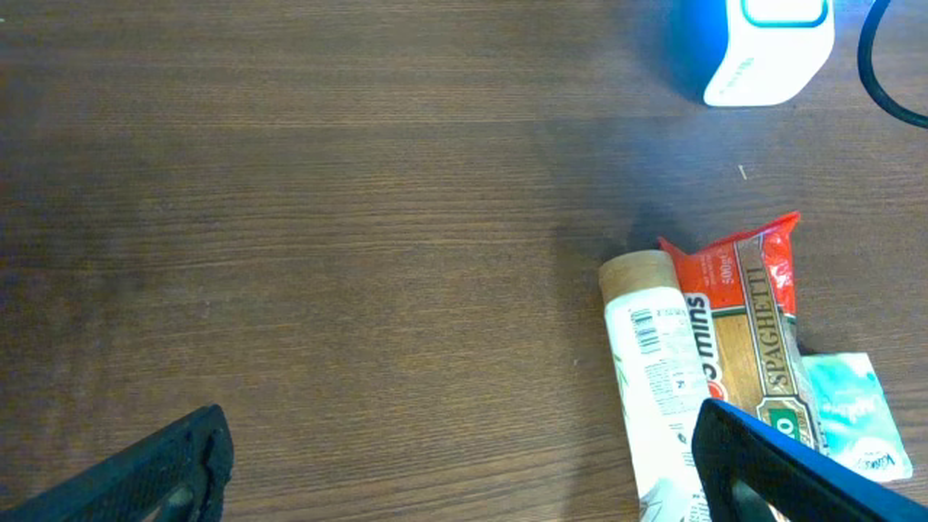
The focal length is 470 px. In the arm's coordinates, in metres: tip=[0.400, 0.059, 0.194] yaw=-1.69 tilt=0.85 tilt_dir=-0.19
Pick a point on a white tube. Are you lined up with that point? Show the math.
White tube: at (656, 355)
Where the gripper would land if lowered straight down: (434, 445)
Offset right in the picture: about 0.128 m
Offset up in the picture: about 0.050 m
Picture right, in the arm's axes = (cos(yaw), sin(yaw)) = (cos(-1.69), sin(-1.69)) = (-0.119, -0.993)
Picture up, in the arm's axes = (-sin(yaw), cos(yaw)) = (0.993, -0.119)
Move = offset right * picture right + offset up * picture up = 0.128 * (-0.119, -0.993) + 0.050 * (0.993, -0.119) = (0.034, -0.133) m
Goal = tip + move = (0.400, 0.059) + (0.034, -0.133) = (0.434, -0.074) m
Distance to move = sqrt(0.034^2 + (-0.133)^2) = 0.137 m
Lined up (within 0.02 m)? 0.137 >= 0.02, so no
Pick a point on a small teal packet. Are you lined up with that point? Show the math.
Small teal packet: at (859, 427)
Where the gripper would land if lowered straight down: (434, 445)
Offset right in the picture: about 0.257 m
Offset up in the picture: about 0.011 m
Picture right, in the arm's axes = (cos(yaw), sin(yaw)) = (cos(-1.69), sin(-1.69)) = (-0.119, -0.993)
Picture up, in the arm's axes = (-sin(yaw), cos(yaw)) = (0.993, -0.119)
Move = offset right * picture right + offset up * picture up = 0.257 * (-0.119, -0.993) + 0.011 * (0.993, -0.119) = (-0.020, -0.257) m
Goal = tip + move = (0.400, 0.059) + (-0.020, -0.257) = (0.380, -0.198) m
Distance to move = sqrt((-0.020)^2 + (-0.257)^2) = 0.258 m
Lined up (within 0.02 m)? 0.258 >= 0.02, so no
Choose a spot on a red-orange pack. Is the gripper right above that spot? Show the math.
Red-orange pack: at (735, 274)
Where the gripper would land if lowered straight down: (434, 445)
Offset right in the picture: about 0.184 m
Offset up in the picture: about 0.100 m
Picture right, in the arm's axes = (cos(yaw), sin(yaw)) = (cos(-1.69), sin(-1.69)) = (-0.119, -0.993)
Picture up, in the arm's axes = (-sin(yaw), cos(yaw)) = (0.993, -0.119)
Move = offset right * picture right + offset up * picture up = 0.184 * (-0.119, -0.993) + 0.100 * (0.993, -0.119) = (0.077, -0.195) m
Goal = tip + move = (0.400, 0.059) + (0.077, -0.195) = (0.477, -0.136) m
Distance to move = sqrt(0.077^2 + (-0.195)^2) = 0.210 m
Lined up (within 0.02 m)? 0.210 >= 0.02, so no
